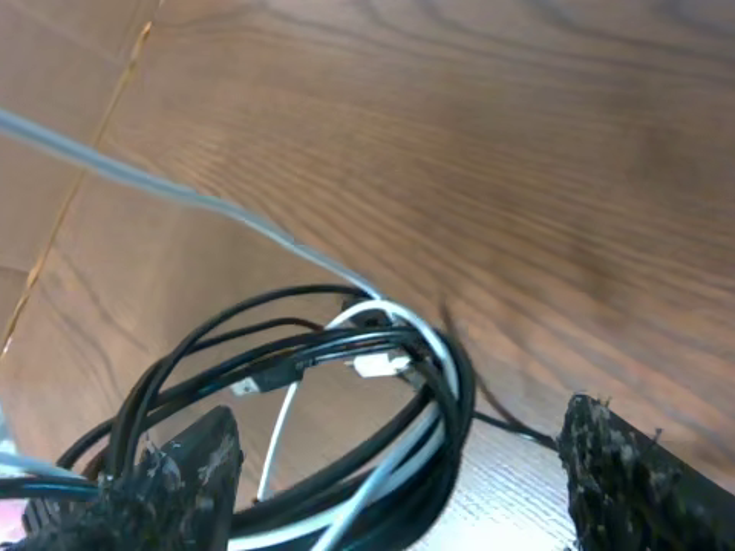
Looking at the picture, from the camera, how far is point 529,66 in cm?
34.1

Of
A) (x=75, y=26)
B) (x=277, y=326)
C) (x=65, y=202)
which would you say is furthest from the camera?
(x=65, y=202)

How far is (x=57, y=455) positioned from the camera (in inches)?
25.42

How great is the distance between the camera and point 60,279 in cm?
79.3

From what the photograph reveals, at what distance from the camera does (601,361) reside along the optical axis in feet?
0.867

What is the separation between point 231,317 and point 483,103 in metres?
0.297

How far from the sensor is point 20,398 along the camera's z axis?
2.532 feet

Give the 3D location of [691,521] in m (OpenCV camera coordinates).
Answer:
(0.045, 0.034, 0.066)

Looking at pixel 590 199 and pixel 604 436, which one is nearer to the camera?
pixel 604 436

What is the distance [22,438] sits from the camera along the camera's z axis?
2.391 feet

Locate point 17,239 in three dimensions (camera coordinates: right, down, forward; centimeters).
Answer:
(-57.4, -5.9, 83.3)

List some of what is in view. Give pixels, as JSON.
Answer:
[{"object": "white cable", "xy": [401, 312]}, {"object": "black cable", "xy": [457, 381]}]

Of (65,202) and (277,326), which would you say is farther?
(65,202)

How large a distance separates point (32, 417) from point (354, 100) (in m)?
0.652

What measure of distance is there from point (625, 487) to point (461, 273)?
0.255 metres

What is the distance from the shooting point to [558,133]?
31.4cm

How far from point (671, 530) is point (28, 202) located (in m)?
0.975

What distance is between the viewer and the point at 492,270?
32.0 centimetres
